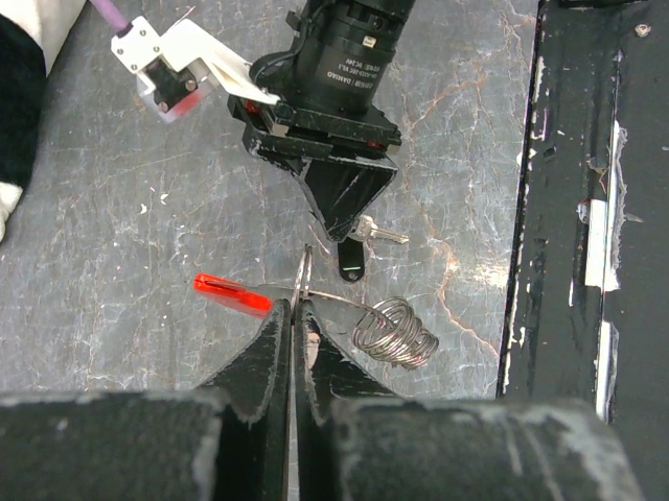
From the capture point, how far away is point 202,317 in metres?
0.40

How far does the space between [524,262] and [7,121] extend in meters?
0.51

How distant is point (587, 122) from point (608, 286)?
13.8cm

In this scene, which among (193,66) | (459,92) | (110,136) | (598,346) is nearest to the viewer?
(193,66)

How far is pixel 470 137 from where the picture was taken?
0.40 metres

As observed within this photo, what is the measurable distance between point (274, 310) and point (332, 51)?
167 millimetres

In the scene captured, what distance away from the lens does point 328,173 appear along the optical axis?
0.953ft

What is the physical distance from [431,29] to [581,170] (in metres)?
0.19

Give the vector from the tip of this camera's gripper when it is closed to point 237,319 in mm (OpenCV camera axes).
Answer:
(-73, 43, 248)

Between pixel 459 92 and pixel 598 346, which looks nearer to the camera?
pixel 598 346

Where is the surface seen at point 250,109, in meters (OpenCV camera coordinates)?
(-0.049, -0.081, 0.256)

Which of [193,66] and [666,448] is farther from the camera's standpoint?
[666,448]

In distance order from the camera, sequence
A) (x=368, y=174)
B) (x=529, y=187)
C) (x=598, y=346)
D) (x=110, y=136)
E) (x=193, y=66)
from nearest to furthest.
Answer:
1. (x=193, y=66)
2. (x=368, y=174)
3. (x=598, y=346)
4. (x=529, y=187)
5. (x=110, y=136)

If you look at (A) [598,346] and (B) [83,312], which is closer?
(A) [598,346]

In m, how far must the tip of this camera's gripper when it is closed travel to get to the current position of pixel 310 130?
0.14

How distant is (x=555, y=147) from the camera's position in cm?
38.7

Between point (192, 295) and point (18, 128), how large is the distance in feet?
0.90

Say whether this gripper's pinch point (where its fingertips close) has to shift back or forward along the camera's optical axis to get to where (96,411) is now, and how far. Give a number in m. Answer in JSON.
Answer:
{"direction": "back", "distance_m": 0.117}

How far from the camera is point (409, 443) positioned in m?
0.03

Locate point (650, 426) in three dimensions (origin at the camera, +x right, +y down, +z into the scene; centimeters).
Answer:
(21.1, 11.8, 31.7)

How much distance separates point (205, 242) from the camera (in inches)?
16.70

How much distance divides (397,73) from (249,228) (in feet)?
0.67

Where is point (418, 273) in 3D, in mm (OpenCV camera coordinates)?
(68, 19, 379)

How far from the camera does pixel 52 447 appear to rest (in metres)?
0.03

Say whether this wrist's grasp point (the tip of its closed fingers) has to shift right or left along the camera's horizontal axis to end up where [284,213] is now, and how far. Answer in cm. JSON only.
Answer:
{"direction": "left", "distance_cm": 3.3}

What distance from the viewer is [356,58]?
0.25 meters

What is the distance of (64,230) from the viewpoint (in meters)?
0.46
